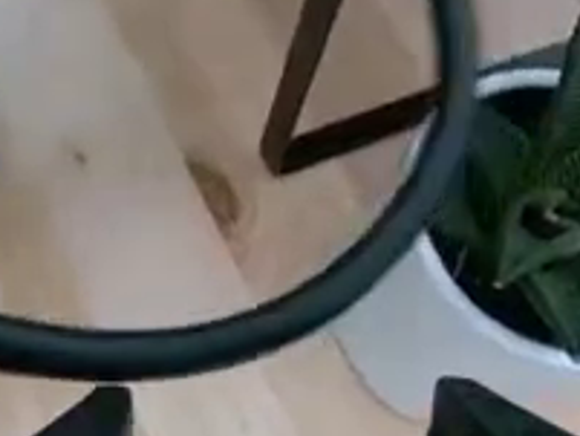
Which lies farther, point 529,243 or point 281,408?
point 281,408

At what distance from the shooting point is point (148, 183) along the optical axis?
0.925 feet

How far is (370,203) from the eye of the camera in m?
0.294

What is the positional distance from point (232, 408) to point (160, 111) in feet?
0.316

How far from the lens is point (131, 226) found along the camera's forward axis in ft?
0.902

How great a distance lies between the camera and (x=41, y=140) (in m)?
0.281

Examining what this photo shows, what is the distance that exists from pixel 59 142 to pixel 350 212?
92mm

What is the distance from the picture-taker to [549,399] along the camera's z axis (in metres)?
0.228

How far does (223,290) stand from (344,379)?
0.043m

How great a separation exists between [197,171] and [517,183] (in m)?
0.110

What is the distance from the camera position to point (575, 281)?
0.197 metres

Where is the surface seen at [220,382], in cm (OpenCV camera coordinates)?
(-2.0, 4.6, 26.1)

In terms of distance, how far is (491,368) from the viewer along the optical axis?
8.41 inches

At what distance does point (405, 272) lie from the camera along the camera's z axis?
216mm

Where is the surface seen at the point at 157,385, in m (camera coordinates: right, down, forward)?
(-0.038, 0.047, 0.257)
